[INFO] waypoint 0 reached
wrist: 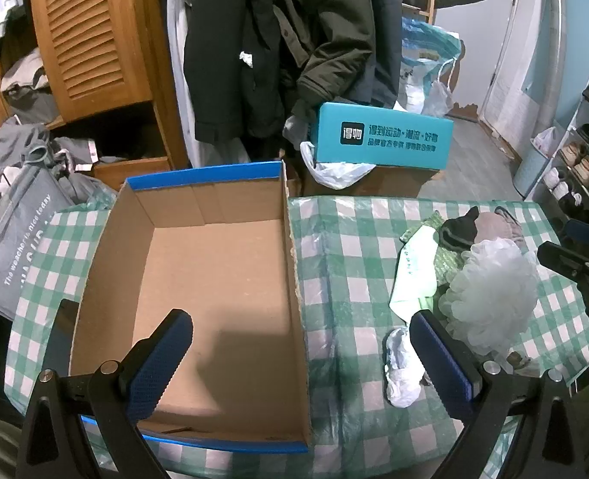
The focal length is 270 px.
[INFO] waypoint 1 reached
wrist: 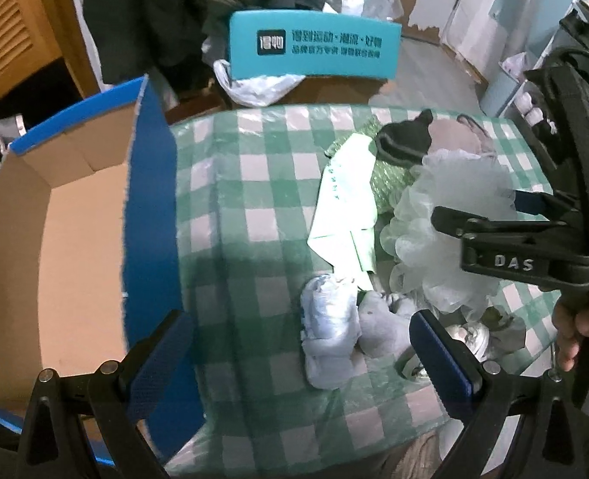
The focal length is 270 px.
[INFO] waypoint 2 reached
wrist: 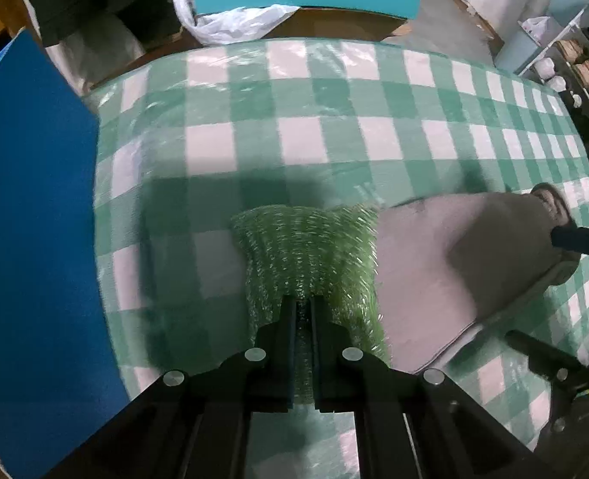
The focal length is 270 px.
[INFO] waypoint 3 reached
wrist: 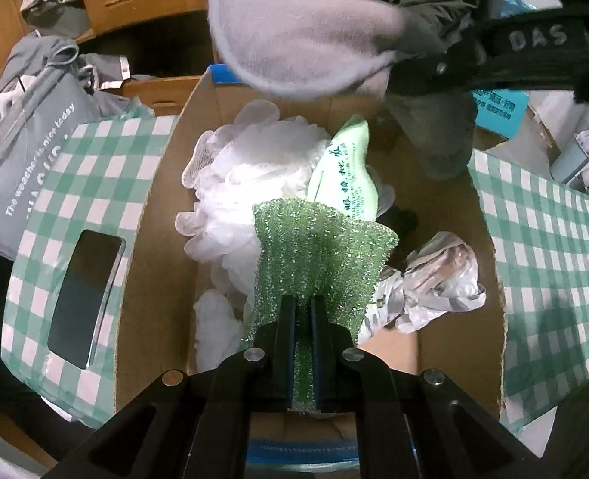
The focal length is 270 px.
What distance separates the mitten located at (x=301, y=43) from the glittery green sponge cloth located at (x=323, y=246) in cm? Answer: About 9.6 cm.
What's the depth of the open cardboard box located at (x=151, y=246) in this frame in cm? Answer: Maybe 15.5 cm.
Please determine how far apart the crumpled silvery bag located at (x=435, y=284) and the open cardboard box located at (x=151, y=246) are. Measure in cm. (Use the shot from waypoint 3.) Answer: About 19.4 cm.
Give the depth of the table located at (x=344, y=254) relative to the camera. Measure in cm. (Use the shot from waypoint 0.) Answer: It's roughly 36.1 cm from the lens.
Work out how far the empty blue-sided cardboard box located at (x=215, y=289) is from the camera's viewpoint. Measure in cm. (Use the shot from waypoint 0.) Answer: That's 33.7 cm.
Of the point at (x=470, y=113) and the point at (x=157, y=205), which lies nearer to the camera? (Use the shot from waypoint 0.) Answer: The point at (x=157, y=205) is nearer the lens.
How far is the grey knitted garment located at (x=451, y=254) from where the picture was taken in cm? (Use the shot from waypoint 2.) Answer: Its depth is about 13.5 cm.
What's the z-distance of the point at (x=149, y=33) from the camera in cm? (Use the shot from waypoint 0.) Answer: Maybe 44.9 cm.
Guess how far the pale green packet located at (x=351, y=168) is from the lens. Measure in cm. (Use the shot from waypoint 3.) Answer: 15.5 cm, roughly.
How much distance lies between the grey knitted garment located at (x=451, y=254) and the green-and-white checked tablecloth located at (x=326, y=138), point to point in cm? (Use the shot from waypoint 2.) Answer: Approximately 10.9 cm.
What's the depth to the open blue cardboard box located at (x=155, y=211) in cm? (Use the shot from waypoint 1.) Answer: I'd say 19.1 cm.
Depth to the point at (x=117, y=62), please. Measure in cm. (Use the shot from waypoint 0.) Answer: Close to 45.4 cm.
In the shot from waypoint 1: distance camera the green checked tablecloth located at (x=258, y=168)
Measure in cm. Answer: Around 27.8 cm.
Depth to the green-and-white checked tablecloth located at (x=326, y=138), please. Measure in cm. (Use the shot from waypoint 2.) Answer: Its depth is about 16.5 cm.
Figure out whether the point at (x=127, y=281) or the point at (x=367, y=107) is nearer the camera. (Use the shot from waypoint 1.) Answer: The point at (x=127, y=281) is nearer.
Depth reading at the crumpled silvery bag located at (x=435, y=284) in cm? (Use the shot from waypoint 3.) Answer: Approximately 16.4 cm.
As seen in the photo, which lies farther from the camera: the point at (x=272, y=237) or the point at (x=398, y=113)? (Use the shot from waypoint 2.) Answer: Probably the point at (x=398, y=113).
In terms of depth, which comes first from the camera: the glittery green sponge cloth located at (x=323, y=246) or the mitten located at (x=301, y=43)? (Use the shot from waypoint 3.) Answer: The mitten is closer.
